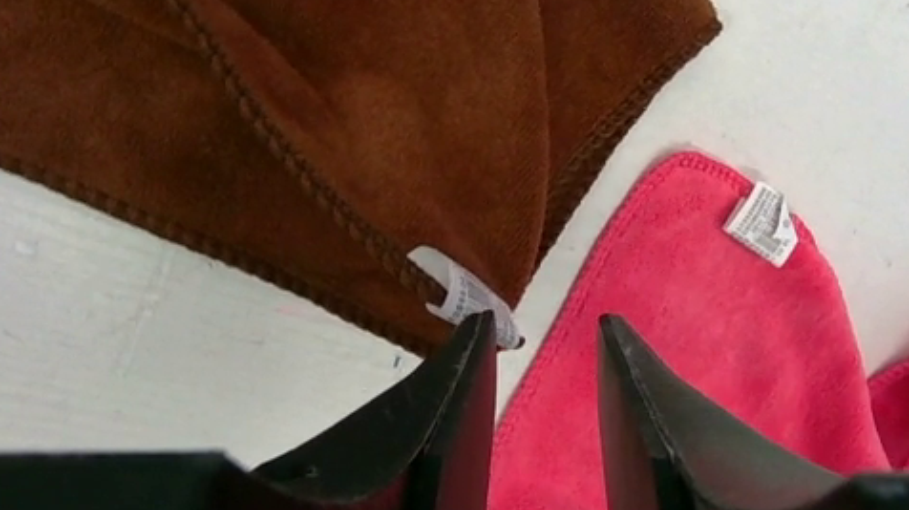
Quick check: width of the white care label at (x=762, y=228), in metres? About 0.024 m, judging by the image.
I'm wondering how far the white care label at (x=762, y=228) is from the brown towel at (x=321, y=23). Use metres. I'd say 0.152 m.
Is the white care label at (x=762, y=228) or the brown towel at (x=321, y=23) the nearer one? The brown towel, it seems.
